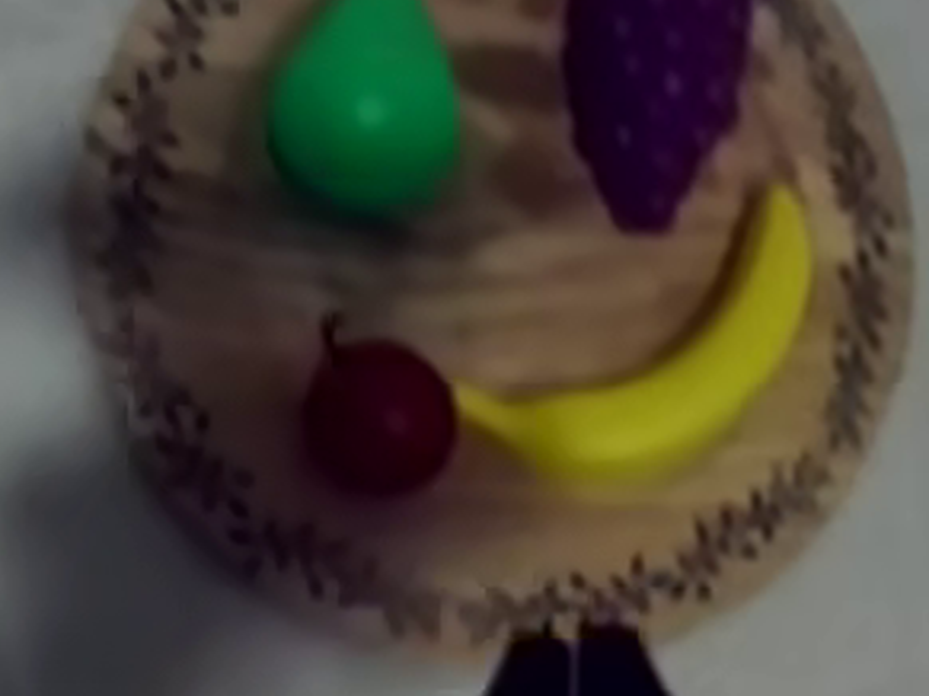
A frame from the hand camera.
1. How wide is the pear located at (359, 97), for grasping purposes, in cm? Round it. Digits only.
6
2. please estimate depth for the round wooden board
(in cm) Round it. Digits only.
43
